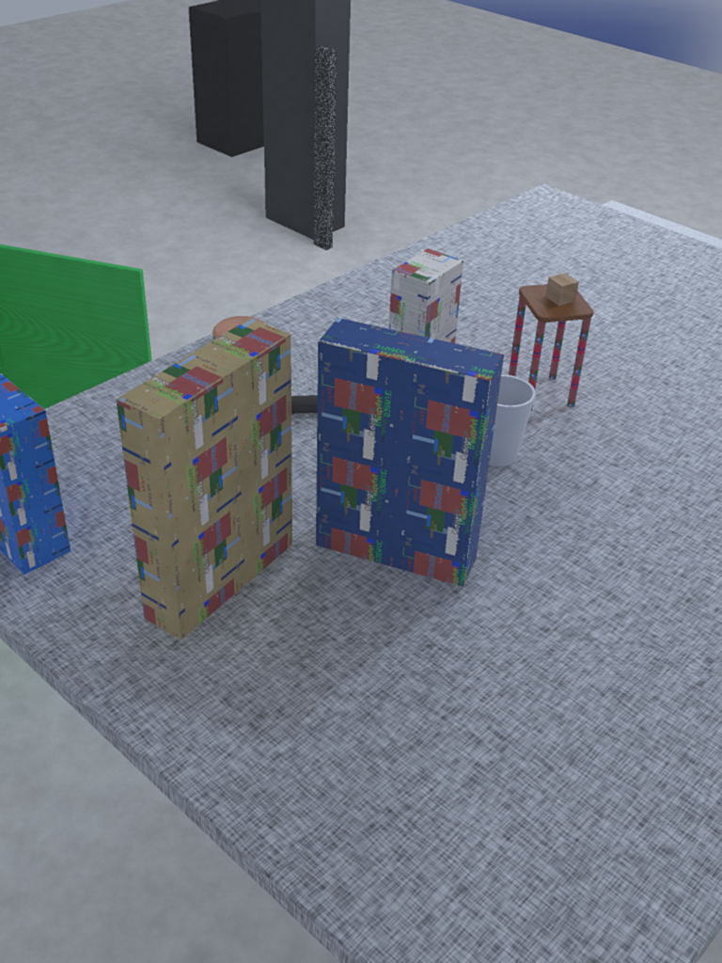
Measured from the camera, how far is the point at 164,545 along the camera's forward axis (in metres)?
1.071

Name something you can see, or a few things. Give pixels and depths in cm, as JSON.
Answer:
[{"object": "box", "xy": [403, 448], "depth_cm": 114.3}]

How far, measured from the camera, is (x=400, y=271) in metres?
1.505

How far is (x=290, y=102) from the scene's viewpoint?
138.12 inches

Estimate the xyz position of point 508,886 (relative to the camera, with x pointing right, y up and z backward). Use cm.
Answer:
(12.9, -35.5, -93.3)

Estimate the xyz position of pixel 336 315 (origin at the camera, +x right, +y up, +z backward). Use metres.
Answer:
(-0.040, 0.268, -1.718)

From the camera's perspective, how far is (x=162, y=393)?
100.2cm

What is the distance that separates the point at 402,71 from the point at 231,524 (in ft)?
15.163

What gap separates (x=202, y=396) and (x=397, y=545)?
0.329 metres

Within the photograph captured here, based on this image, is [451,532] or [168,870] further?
[168,870]

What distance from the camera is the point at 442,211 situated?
3.962 metres

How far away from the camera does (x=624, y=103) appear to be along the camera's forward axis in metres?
4.985

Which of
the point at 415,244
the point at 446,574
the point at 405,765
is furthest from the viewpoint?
the point at 415,244

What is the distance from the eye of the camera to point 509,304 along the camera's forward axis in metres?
1.767

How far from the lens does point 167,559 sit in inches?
42.54

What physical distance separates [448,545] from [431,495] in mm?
70

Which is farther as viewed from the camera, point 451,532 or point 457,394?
point 451,532

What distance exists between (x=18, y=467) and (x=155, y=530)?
0.617 ft
